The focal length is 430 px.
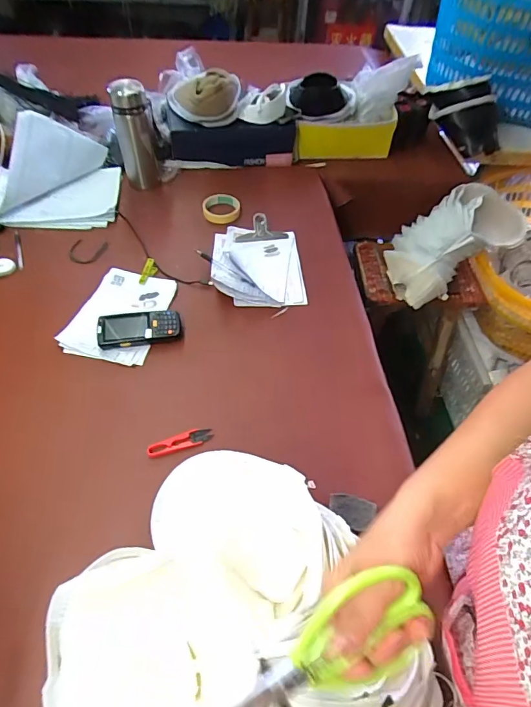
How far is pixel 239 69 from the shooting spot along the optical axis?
183.1 cm

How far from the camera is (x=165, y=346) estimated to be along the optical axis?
0.764 metres

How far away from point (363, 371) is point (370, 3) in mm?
2387

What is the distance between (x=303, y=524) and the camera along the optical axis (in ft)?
1.595

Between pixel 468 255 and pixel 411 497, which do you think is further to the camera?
pixel 468 255

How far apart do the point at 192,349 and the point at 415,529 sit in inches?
19.72

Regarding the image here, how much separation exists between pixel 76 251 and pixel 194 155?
0.417 metres

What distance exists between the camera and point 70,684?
1.194ft

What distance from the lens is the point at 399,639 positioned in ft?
1.026

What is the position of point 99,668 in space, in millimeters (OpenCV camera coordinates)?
(-145, 275, 373)

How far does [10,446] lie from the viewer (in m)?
0.673

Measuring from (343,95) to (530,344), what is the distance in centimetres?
81.3

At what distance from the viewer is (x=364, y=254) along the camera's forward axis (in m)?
1.186

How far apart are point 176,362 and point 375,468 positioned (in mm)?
371

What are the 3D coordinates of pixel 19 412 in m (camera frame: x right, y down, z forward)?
(-0.406, 0.097, 0.705)

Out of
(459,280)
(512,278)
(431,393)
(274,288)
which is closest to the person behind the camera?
(274,288)

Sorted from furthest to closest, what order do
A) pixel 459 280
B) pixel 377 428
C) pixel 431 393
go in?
pixel 431 393 → pixel 459 280 → pixel 377 428

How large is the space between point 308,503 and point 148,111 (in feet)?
3.097

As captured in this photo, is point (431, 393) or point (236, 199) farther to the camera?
point (431, 393)

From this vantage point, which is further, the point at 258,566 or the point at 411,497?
the point at 258,566

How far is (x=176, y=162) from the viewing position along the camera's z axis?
1.109m

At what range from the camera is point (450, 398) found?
4.584ft

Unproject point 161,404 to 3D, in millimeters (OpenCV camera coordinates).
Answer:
(-171, 84, 699)
